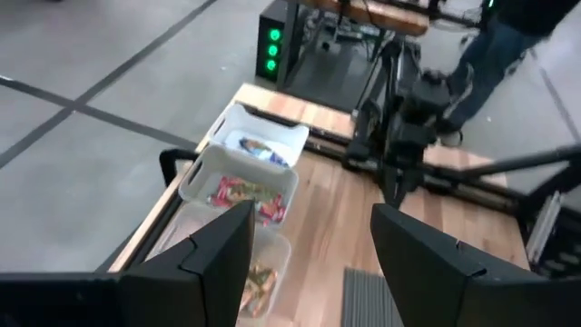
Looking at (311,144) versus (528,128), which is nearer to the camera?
(311,144)

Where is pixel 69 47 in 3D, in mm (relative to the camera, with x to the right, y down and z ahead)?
(-1705, -904, 2218)

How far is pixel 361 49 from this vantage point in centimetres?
246.3

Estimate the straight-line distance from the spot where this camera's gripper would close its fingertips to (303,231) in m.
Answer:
0.508

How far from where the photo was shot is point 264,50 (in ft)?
6.884

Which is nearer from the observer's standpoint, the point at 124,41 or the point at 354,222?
the point at 354,222

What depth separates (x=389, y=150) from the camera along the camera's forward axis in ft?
1.616

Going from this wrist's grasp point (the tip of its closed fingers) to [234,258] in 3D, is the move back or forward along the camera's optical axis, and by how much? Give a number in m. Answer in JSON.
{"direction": "back", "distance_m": 0.032}

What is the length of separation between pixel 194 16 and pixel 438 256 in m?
3.250

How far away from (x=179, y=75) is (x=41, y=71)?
2.962 ft

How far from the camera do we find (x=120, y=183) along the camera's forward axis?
5.150 ft

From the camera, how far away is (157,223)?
55.0 centimetres

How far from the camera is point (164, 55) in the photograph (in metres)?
2.341

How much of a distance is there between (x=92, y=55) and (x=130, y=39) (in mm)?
347

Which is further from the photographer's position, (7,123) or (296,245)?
(7,123)

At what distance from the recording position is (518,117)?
247.2cm

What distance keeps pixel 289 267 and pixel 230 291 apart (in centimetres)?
50.0

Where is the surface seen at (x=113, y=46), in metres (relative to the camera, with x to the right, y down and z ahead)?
(-1.423, -0.950, 2.315)

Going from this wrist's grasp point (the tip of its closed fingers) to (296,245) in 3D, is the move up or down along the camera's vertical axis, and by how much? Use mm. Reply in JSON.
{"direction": "down", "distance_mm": 138}

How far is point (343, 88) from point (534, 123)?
5.718ft

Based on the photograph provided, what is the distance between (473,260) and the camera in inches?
2.48

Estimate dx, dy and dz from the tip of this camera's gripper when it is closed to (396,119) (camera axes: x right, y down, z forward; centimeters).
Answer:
(17.4, -10.2, 41.2)

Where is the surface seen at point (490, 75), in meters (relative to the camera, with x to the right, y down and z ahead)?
(1.150, -0.524, 1.689)

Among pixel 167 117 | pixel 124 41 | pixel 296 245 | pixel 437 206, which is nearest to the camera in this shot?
pixel 296 245

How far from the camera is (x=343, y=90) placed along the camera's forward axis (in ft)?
6.673

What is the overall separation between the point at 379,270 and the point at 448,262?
559 millimetres

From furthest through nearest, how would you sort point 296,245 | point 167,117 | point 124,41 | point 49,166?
point 124,41 > point 167,117 > point 49,166 > point 296,245
